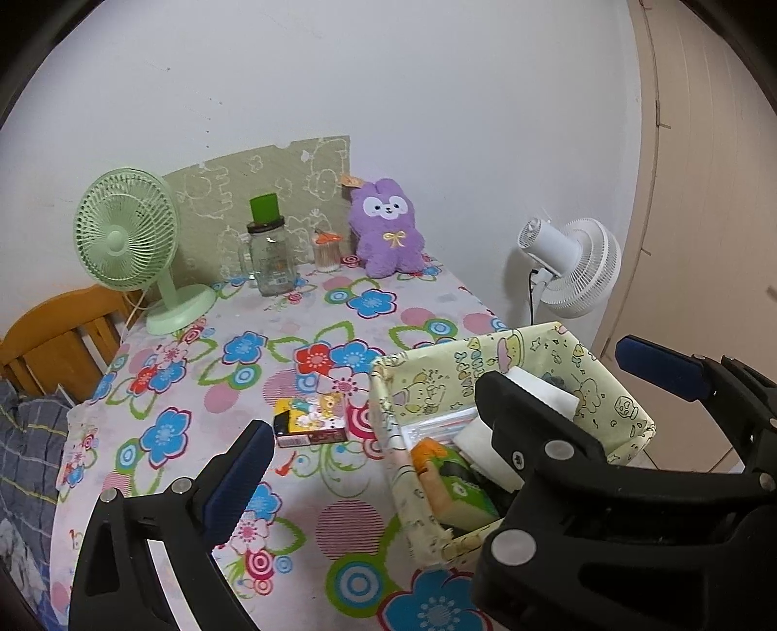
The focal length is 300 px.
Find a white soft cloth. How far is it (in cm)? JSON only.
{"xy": [549, 389], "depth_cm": 21.4}
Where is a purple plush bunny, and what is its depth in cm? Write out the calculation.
Pixel: (389, 228)
Edge pixels: (354, 234), (416, 222)
Size in pixels = sqrt((416 - 354)^2 + (234 - 222)^2) = 63 px
True size: about 12.4 cm
Depth = focal length * true size / size in pixels = 300 * 12.4 / 63 = 59.0 cm
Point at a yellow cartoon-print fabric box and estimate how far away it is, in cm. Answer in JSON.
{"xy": [627, 408], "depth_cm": 18.3}
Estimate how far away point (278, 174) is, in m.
0.526
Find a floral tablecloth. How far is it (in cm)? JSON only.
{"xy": [292, 311], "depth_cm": 48.3}
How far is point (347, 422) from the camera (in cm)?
30.3
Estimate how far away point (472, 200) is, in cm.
68.5
